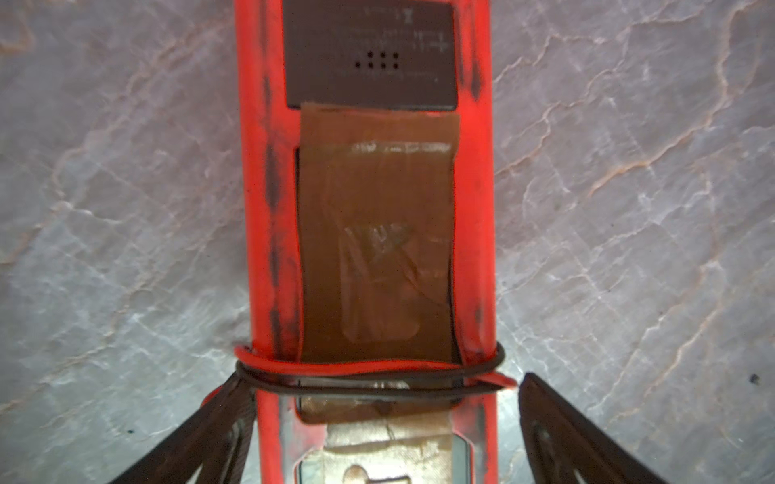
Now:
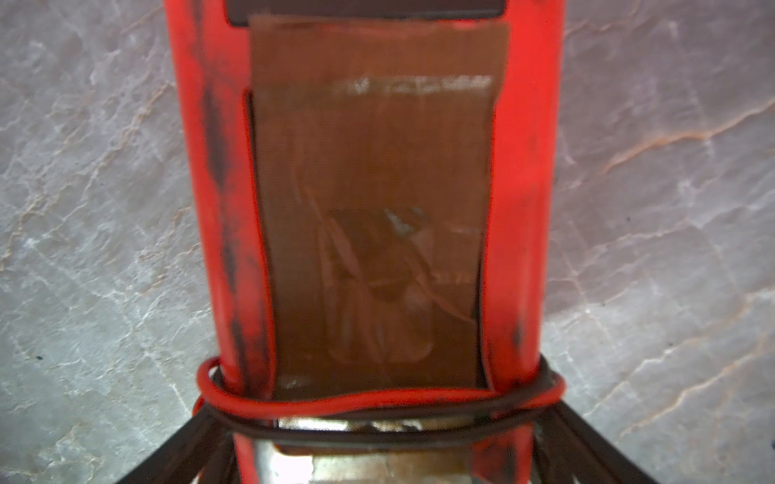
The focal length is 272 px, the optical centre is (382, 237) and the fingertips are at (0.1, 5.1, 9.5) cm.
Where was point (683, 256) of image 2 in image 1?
[654, 246]
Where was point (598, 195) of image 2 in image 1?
[589, 211]
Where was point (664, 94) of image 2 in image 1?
[616, 141]
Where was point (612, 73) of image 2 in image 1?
[581, 131]
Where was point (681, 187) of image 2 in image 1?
[640, 198]
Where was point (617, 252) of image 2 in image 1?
[610, 250]
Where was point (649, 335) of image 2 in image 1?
[645, 308]
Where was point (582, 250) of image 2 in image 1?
[587, 252]
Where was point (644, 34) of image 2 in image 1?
[596, 106]
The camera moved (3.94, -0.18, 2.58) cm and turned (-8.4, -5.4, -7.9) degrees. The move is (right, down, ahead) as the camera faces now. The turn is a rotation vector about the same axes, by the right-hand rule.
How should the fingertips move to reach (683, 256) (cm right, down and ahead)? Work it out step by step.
In image 1: (654, 246)
Lens distortion: small
Without the rotation = (654, 246) rotated by (8.4, 5.4, 7.9) degrees = (708, 248)
Parallax in x = 708 − 683 = 25 px
Pixels from centre = 708 − 382 = 326 px
Depth = (focal length × move right − pixels from centre × move ahead) ÷ parallax = (272 × 3.94 − 326 × 2.58) ÷ 25 = (1071.68 − 841.08) ÷ 25 = 230.6 ÷ 25 = 9.2 cm
Right of the camera = (x − centre x) × depth ÷ focal length = (683 − 382) × 9.2 ÷ 272 = 10.2 cm
Down from the camera = (y − centre y) × depth ÷ focal length = (256 − 237) × 9.2 ÷ 272 = 0.6 cm
Offset = (right, down, depth) − fingertips = (10.2, 0.6, 9.2) − (0.1, 5.1, 9.5) = (10.1, -4.5, -0.3) cm
Is that point where the fingertips would close? no
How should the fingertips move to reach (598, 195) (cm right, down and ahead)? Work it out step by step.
In image 1: (589, 211)
Lens distortion: small
Without the rotation = (589, 211) rotated by (8.4, 5.4, 7.9) degrees = (642, 200)
Parallax in x = 642 − 598 = 44 px
Pixels from centre = 642 − 382 = 260 px
Depth = (focal length × move right − pixels from centre × move ahead) ÷ parallax = (272 × 3.94 − 260 × 2.58) ÷ 44 = (1071.68 − 670.8) ÷ 44 = 400.88 ÷ 44 = 9.1 cm
Right of the camera = (x − centre x) × depth ÷ focal length = (598 − 382) × 9.1 ÷ 272 = 7.2 cm
Down from the camera = (y − centre y) × depth ÷ focal length = (195 − 237) × 9.1 ÷ 272 = -1.4 cm
Offset = (right, down, depth) − fingertips = (7.2, -1.4, 9.1) − (0.1, 5.1, 9.5) = (7.1, -6.5, -0.4) cm
Is that point where the fingertips would close? no
